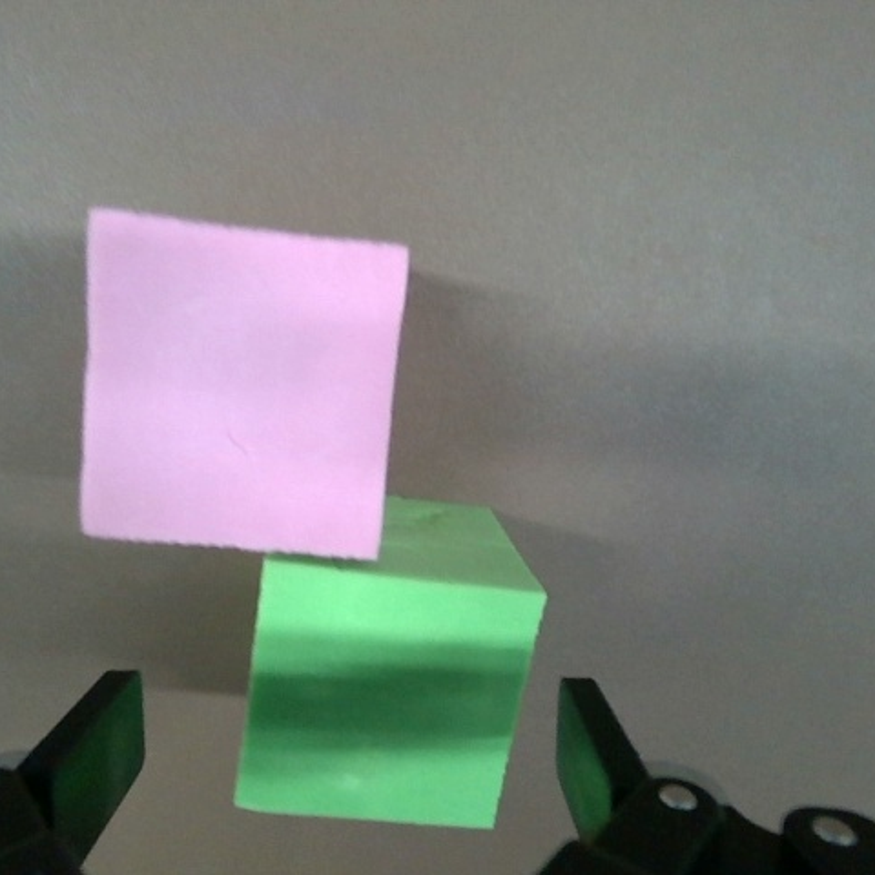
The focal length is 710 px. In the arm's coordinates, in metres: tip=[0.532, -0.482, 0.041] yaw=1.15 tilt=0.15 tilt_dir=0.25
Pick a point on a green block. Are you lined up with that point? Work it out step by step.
Green block: pixel (392, 660)
Where the gripper would land: (351, 712)
Offset right in the picture ~ 0.008 m
Offset up in the picture ~ 0.020 m
Picture right, in the arm's axes = (cos(yaw), sin(yaw)) = (cos(1.15), sin(1.15)) = (0.408, 0.913)
Picture up, in the arm's axes = (-sin(yaw), cos(yaw)) = (-0.913, 0.408)
Move = offset right * picture right + offset up * picture up = 0.008 * (0.408, 0.913) + 0.020 * (-0.913, 0.408) = (-0.015, 0.015) m
New position = tip + move = (0.532, -0.482) + (-0.015, 0.015) = (0.517, -0.467) m
Length of the move = sqrt((-0.015)**2 + 0.015**2) = 0.021 m
Lined up (within 0.02 m)? 0.021 >= 0.02, so no
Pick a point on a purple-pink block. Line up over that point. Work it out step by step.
Purple-pink block: pixel (241, 360)
Where the gripper would land: (351, 712)
Offset right in the picture ~ -0.019 m
Offset up in the picture ~ 0.084 m
Picture right, in the arm's axes = (cos(yaw), sin(yaw)) = (cos(1.15), sin(1.15)) = (0.408, 0.913)
Picture up, in the arm's axes = (-sin(yaw), cos(yaw)) = (-0.913, 0.408)
Move = offset right * picture right + offset up * picture up = -0.019 * (0.408, 0.913) + 0.084 * (-0.913, 0.408) = (-0.084, 0.017) m
New position = tip + move = (0.532, -0.482) + (-0.084, 0.017) = (0.448, -0.465) m
Length of the move = sqrt((-0.084)**2 + 0.017**2) = 0.086 m
Lined up already (within 0.02 m)? 0.086 >= 0.02, so no
